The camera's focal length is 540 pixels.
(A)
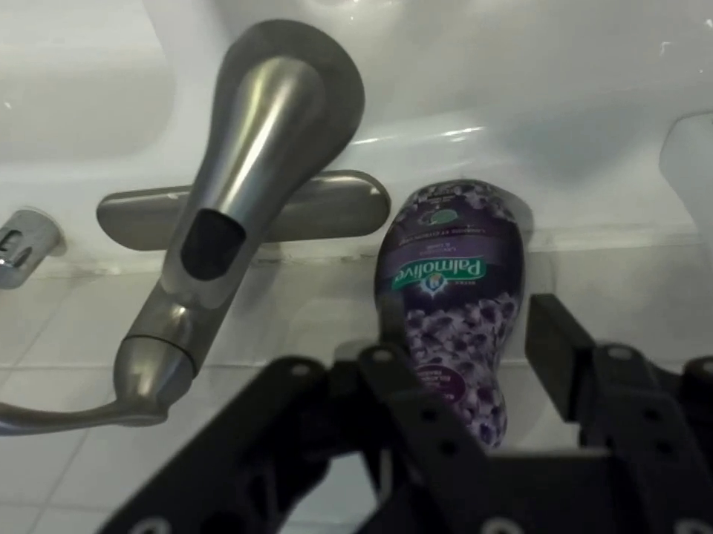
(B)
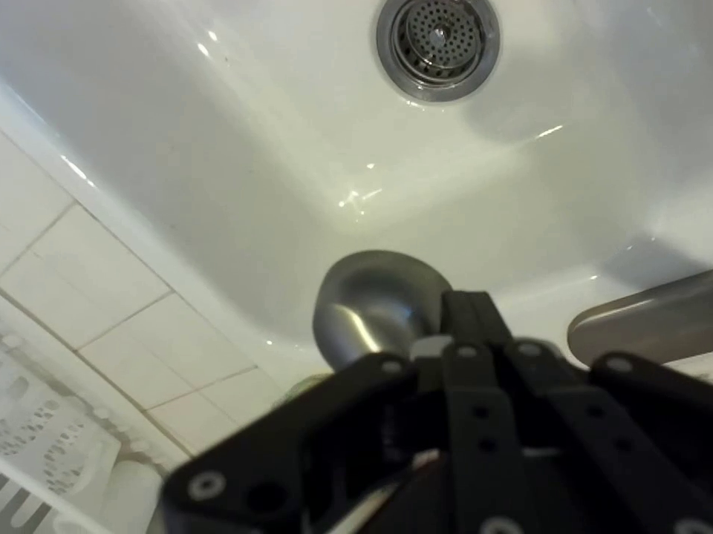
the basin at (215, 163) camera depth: 21.4 inches
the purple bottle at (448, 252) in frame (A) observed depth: 13.6 inches
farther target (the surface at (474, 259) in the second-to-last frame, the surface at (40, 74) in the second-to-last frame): The surface at (40, 74) in the second-to-last frame
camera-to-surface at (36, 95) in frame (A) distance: 22.8 inches
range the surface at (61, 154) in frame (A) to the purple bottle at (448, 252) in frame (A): 13.9 inches
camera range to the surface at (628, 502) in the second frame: 2.9 inches
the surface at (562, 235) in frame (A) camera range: 16.6 inches
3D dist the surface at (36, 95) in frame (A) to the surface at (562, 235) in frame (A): 21.3 inches
